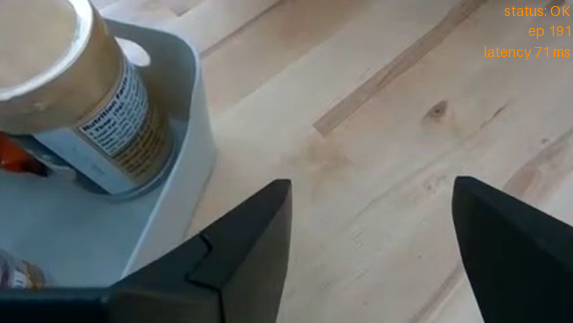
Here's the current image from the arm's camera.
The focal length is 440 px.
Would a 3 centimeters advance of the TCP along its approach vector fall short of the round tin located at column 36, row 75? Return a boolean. true
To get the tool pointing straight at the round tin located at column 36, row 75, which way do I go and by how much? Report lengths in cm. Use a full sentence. Relative to where the gripper currently aims, the round tin located at column 36, row 75 lies 11.5 centimeters left and 1.8 centimeters up.
